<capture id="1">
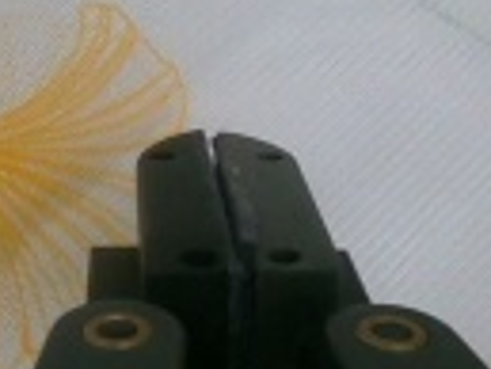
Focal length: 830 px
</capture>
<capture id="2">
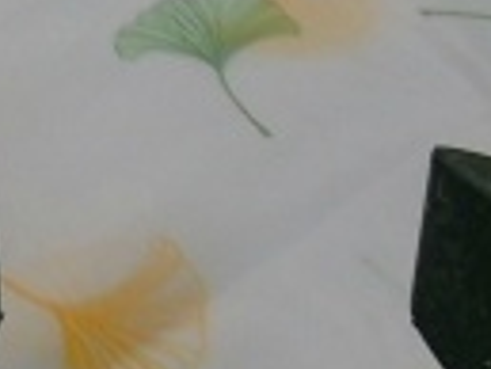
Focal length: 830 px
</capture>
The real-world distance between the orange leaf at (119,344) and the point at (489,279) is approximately 0.101m.
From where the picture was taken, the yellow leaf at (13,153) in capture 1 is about 0.118m away.
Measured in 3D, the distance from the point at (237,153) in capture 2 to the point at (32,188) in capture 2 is 0.054m.
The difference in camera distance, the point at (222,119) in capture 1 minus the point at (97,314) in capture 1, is 0.053m.
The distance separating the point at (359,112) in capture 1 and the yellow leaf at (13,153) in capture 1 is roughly 0.052m.
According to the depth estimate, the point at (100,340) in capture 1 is 0.069m from the camera.
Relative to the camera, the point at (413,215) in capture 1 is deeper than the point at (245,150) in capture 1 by 0.024m.
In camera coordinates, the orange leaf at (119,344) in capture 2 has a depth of 0.178m.
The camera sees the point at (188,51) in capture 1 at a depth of 0.128m.
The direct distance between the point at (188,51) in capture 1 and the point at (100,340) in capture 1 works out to 0.068m.
